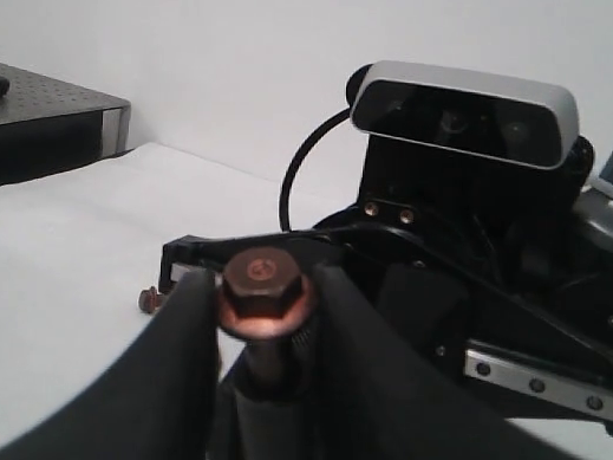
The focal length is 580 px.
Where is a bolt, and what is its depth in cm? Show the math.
Location: (262, 286)
Endpoints: (223, 282), (301, 282)
Apparent span = 301 - 223 = 78 px
Actual span ≈ 1.5 cm
Distance = focal length * actual span / apparent span = 580 * 1.5 / 78 = 11.2 cm
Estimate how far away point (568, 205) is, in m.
0.213
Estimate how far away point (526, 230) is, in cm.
21.6
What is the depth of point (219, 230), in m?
0.616
